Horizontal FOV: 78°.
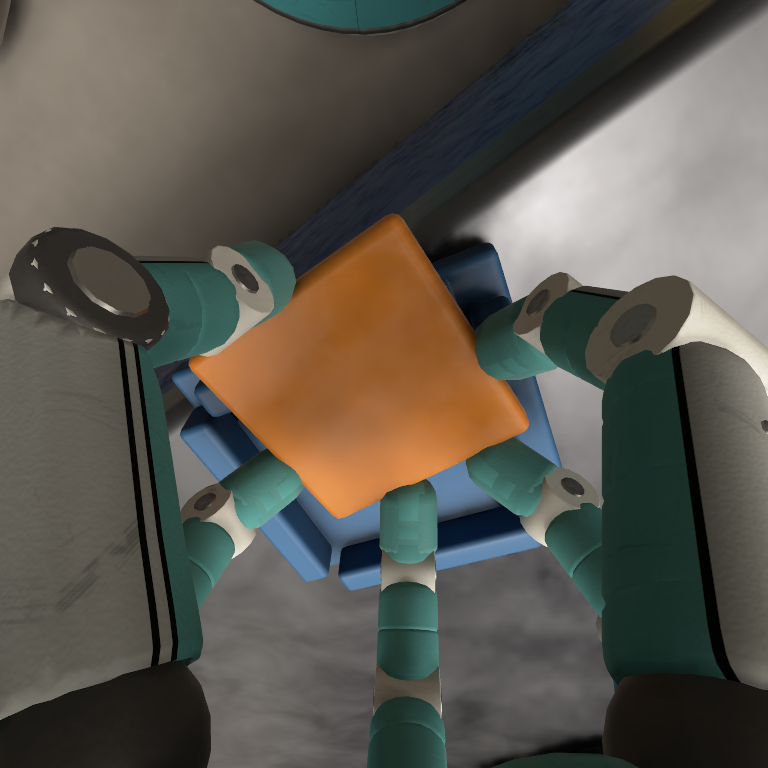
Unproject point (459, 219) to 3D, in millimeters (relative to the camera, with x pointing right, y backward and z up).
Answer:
(25, -157, 55)

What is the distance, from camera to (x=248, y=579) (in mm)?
272

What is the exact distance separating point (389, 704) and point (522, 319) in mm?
102

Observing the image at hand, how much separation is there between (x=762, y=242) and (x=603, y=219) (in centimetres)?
5.5

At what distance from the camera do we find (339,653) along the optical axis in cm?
31.7

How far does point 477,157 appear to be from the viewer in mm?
176

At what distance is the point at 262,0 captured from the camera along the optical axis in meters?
0.64

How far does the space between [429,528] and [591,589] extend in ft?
0.16

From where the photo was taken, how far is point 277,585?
0.901ft

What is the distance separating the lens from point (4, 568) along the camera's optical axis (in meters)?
0.04

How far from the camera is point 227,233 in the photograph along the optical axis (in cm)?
101.0

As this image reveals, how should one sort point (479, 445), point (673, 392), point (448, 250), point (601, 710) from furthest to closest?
point (601, 710)
point (448, 250)
point (479, 445)
point (673, 392)

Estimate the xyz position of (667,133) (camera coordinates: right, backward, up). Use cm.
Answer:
(8.5, -14.1, 7.5)

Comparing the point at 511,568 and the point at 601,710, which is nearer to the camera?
the point at 511,568

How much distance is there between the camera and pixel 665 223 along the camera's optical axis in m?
0.15

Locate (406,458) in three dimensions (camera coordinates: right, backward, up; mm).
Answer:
(7, -138, -22)

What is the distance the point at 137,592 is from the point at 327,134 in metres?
0.99

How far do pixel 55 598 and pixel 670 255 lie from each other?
0.19 metres

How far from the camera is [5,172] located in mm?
951

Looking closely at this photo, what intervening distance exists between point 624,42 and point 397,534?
0.18 meters

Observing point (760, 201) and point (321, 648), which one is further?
point (321, 648)

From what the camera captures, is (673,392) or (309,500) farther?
(309,500)

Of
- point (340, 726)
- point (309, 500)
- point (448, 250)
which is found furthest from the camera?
point (340, 726)
